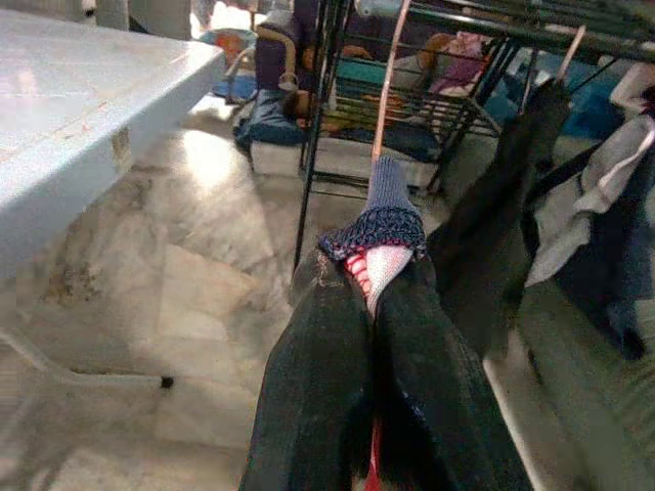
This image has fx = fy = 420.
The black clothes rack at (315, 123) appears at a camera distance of 1030 mm.
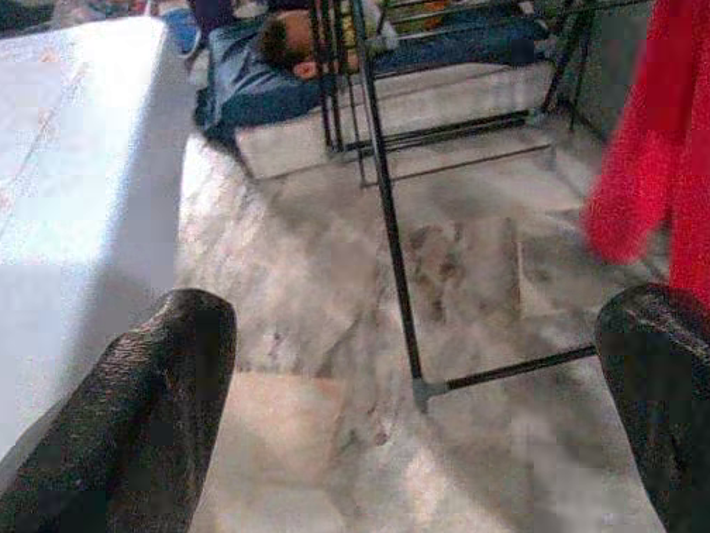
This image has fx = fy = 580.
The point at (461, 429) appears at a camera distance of 845 mm.
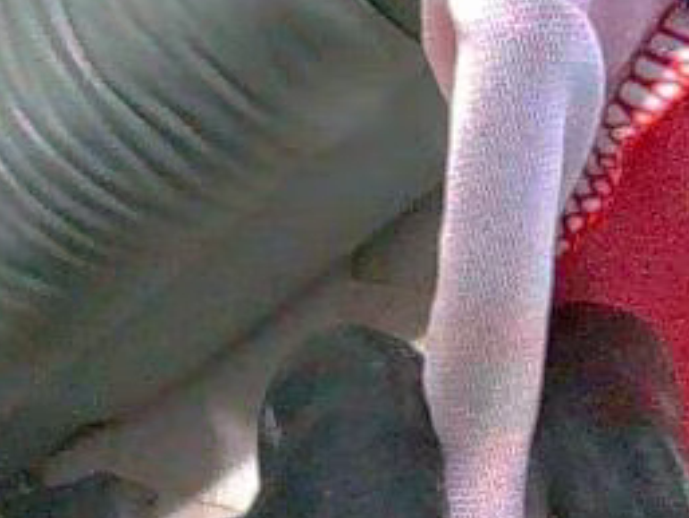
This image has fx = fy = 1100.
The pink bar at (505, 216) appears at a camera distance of 72 mm.
